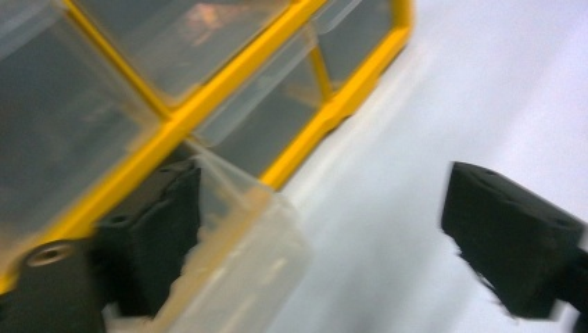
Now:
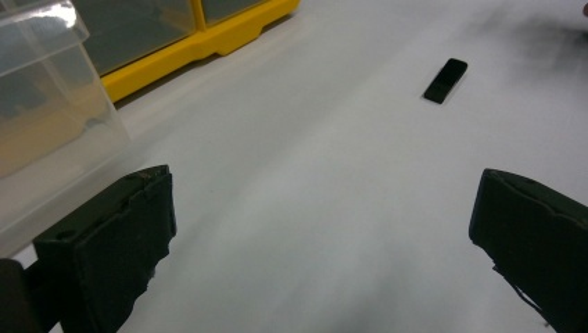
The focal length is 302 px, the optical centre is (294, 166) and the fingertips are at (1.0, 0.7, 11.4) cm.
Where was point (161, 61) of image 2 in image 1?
[305, 144]
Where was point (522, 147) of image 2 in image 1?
out of view
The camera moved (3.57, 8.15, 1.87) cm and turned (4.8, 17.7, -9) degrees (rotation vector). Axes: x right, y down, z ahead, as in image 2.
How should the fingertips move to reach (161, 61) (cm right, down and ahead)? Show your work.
Match in image 1: (305, 144)
Lens distortion: small
Without the rotation = (305, 144) rotated by (-4.8, -17.7, 9) degrees = (211, 164)
Shift in y = 164 - 61 = 103 px
Pixels from centre = 164 - 166 = -2 px
Depth = (focal length × move down - pixels from centre × move ahead) / shift = (302 × 8.15 - (-2) × 1.87) / 103 = (2461.3 - (-3.74)) / 103 = 2465.04 / 103 = 23.9 cm
Right of the camera = (x - centre x) × depth / focal length = (161 - 294) × 23.9 / 302 = -10.5 cm
Down from the camera = (y - centre y) × depth / focal length = (61 - 166) × 23.9 / 302 = -8.3 cm
From the fingertips = (right, down, depth) - fingertips = (-10.5, -8.3, 23.9) - (1.0, 0.7, 11.4) = (-11.5, -9.0, 12.5) cm
Would the fingertips close on that exact spot? no
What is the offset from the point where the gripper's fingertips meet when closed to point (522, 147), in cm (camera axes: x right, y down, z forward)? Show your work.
Match in image 1: out of view, so can't triangulate
Estimated depth ≈ 21.4 cm
Right of the camera ≈ 16.3 cm
Down from the camera ≈ -1.4 cm
From the fingertips = (right, down, depth) - fingertips = (16.3, -1.4, 21.4) - (1.0, 0.7, 11.4) = (15.3, -2.1, 10.0) cm
Would the fingertips close on that exact spot? no
